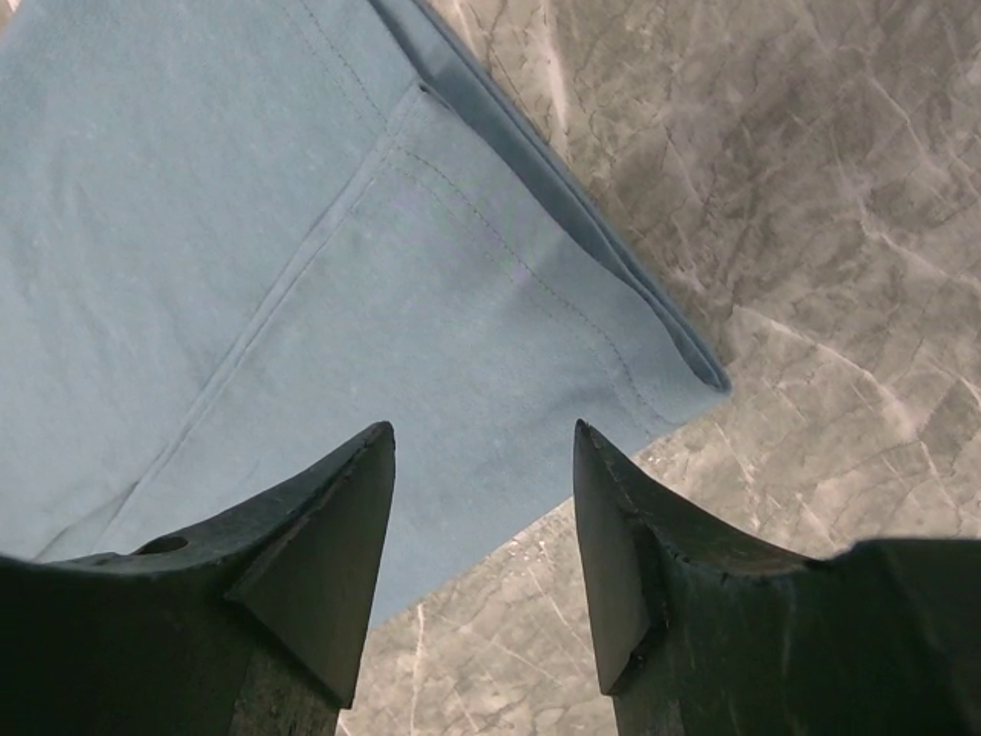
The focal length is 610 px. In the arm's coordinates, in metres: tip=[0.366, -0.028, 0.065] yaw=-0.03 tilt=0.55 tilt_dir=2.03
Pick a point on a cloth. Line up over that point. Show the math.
Cloth: pixel (287, 233)
Where the gripper would land: (533, 361)
Offset right in the picture ≈ -0.084 m
Offset up in the picture ≈ 0.037 m
Picture right, in the arm's axes = (cos(yaw), sin(yaw)) = (cos(-0.03), sin(-0.03)) = (1.000, -0.030)
Picture up, in the arm's axes = (-sin(yaw), cos(yaw)) = (0.030, 1.000)
Move = offset right * picture right + offset up * picture up = -0.084 * (1.000, -0.030) + 0.037 * (0.030, 1.000) = (-0.083, 0.040) m
New position = tip + move = (0.366, -0.028) + (-0.083, 0.040) = (0.283, 0.012) m
Distance to move = sqrt((-0.083)^2 + 0.040^2) = 0.092 m
Lined up before moving (within 0.02 m)? 0.092 >= 0.02, so no
